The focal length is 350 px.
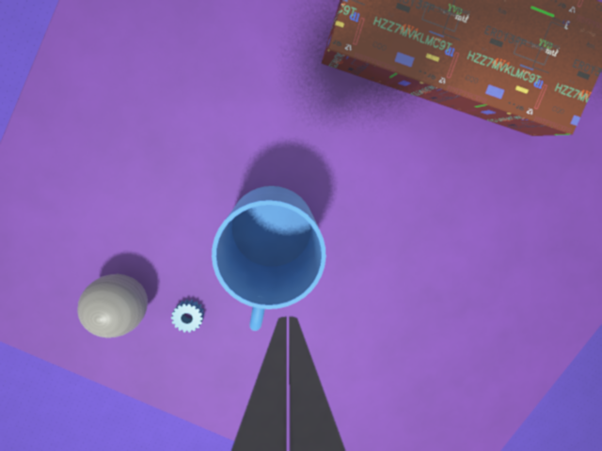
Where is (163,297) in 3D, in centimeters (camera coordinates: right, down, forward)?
(-13.9, 7.2, 35.5)

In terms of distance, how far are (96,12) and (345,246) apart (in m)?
0.300

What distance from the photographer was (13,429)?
1.396 meters

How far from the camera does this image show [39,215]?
330mm

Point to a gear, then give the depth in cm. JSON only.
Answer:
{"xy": [185, 321], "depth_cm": 35.4}

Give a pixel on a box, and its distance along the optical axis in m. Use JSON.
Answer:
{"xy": [478, 55], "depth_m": 0.275}

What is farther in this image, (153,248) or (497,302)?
(497,302)

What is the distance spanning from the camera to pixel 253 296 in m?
0.275

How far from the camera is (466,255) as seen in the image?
36.4 cm

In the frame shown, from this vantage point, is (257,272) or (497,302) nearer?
(257,272)

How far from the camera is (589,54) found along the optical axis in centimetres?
27.9

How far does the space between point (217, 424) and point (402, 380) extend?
0.210 m

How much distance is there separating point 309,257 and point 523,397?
0.317 m

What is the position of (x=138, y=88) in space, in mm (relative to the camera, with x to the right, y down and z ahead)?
(-143, -121, 311)

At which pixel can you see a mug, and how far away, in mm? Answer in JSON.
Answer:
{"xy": [269, 251], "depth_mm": 347}

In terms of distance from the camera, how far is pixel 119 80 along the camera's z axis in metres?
0.309

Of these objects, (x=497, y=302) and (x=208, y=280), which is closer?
(x=208, y=280)

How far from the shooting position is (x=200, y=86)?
1.029 ft

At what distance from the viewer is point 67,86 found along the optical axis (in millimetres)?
307

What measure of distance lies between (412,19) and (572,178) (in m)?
0.234

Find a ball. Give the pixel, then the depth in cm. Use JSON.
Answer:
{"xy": [112, 305], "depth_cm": 29.9}
